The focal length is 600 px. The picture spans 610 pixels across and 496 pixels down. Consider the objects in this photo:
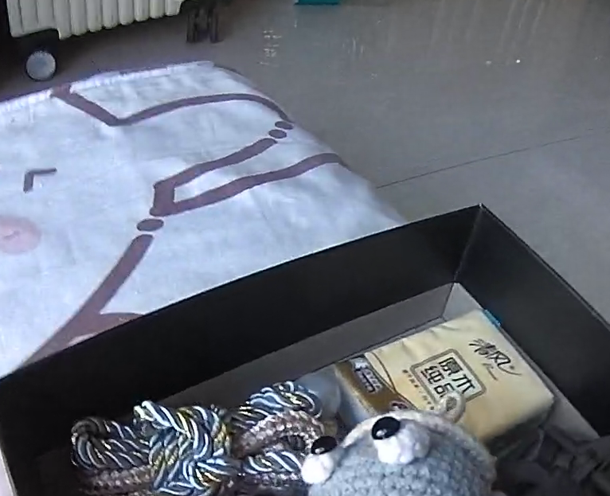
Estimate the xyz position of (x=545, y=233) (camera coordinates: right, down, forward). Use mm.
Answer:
(266, -23, 633)

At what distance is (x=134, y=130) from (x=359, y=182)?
0.16 metres

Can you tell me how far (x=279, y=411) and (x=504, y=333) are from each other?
0.11 m

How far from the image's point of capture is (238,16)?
1.04 metres

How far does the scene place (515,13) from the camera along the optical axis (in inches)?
49.97

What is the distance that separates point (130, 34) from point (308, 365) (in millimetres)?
888

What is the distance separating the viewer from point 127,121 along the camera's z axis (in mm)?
401

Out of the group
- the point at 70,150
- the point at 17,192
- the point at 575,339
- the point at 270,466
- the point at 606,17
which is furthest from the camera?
the point at 606,17

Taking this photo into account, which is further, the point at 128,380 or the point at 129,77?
the point at 129,77

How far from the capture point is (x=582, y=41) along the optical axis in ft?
3.96

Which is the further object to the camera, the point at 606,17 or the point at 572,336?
the point at 606,17

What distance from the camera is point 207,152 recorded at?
0.38 m

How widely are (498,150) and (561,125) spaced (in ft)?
0.57

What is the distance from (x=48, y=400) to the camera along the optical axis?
17.1 centimetres

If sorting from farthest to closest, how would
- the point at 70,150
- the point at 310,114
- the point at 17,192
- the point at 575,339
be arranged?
the point at 310,114 > the point at 70,150 > the point at 17,192 > the point at 575,339

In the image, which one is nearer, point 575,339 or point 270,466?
point 270,466

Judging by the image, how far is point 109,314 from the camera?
26.7cm

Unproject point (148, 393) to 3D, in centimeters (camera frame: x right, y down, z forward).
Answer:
(-5.6, 4.8, 19.9)

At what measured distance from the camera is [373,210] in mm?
342

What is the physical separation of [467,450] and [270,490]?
7.1 cm

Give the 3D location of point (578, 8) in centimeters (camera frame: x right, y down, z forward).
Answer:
(71.4, -71.0, 145.0)

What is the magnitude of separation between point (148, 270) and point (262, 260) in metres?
0.06

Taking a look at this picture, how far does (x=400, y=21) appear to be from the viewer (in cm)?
110.0
